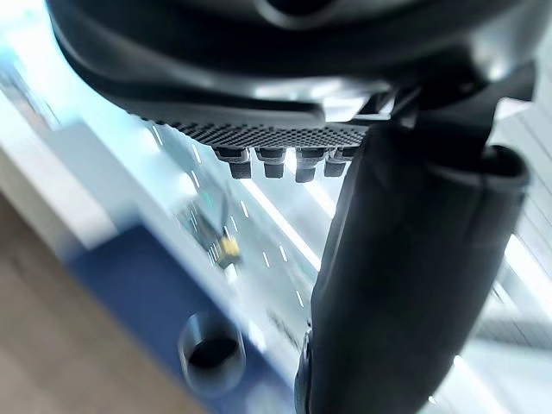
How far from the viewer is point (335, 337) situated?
0.212 ft

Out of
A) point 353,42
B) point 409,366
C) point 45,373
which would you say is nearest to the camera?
point 353,42

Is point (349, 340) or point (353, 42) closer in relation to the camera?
point (353, 42)

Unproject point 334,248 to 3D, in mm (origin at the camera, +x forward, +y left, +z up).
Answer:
(62, -11, -7)

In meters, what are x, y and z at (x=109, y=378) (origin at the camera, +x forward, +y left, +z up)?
(0.474, 0.332, -0.294)

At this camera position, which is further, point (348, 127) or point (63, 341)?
point (63, 341)

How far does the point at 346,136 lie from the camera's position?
0.072 m

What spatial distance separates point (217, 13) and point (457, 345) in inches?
3.04

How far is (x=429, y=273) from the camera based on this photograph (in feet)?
0.163

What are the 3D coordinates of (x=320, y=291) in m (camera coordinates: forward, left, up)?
(0.069, -0.009, -0.019)

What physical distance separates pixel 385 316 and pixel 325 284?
0.051ft

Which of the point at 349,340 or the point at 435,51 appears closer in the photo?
the point at 435,51

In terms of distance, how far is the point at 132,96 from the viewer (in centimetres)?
5.1

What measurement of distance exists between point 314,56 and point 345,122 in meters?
0.021

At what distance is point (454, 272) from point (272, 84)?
0.049 m

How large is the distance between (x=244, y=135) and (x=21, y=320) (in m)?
0.609

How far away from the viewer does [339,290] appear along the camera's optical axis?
0.060 meters

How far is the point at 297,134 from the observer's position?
7.3cm

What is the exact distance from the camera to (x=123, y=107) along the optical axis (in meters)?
0.056

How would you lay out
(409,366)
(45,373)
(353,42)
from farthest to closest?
(45,373) → (409,366) → (353,42)

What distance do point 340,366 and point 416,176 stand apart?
0.050 metres

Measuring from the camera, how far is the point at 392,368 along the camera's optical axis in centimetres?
6.2

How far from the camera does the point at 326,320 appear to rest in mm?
65
